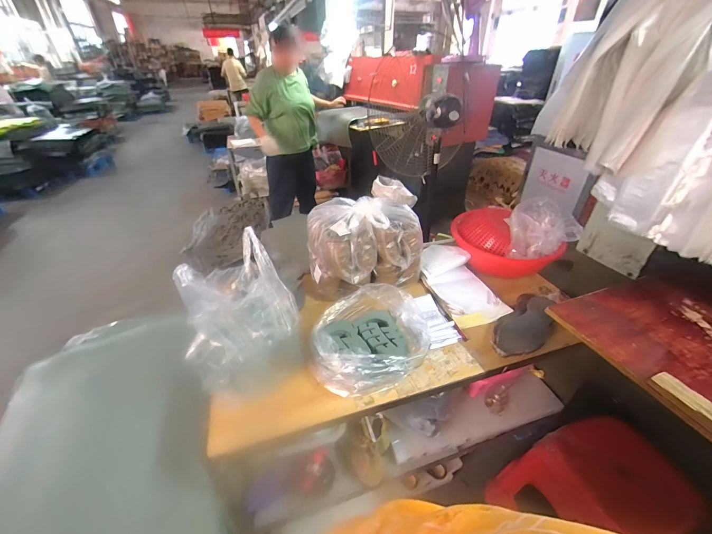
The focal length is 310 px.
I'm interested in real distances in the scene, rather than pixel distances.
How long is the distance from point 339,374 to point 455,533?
60.6 centimetres

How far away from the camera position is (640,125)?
762 mm

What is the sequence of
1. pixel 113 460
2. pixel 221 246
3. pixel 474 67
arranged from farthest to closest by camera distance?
pixel 221 246
pixel 474 67
pixel 113 460

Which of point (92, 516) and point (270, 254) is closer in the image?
point (92, 516)

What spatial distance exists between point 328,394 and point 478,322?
0.587m

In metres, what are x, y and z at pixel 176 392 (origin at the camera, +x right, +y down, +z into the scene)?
(-0.590, 0.413, 1.011)

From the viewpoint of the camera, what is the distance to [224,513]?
95.9 cm

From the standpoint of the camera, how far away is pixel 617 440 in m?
0.869

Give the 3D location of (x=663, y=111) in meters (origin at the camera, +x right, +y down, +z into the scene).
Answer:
(0.735, -0.372, 0.736)

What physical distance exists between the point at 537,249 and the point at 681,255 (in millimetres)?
420

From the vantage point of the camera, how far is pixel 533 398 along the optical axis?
53.24 inches

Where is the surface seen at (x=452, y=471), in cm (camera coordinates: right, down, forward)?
(38.8, 82.6, 123.8)

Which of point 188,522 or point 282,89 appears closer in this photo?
point 188,522

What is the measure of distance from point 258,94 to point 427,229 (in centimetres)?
159.1

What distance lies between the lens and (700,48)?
0.668 meters

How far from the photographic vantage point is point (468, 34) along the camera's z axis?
2092 mm

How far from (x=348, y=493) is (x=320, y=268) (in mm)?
801

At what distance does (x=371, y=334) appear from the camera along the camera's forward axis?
2.843ft

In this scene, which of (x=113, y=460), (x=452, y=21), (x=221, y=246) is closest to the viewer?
(x=113, y=460)

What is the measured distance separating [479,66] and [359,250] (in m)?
1.982

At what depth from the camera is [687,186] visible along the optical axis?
2.316 feet

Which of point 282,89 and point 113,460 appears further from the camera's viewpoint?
point 282,89

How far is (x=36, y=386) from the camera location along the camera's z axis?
104.8 cm
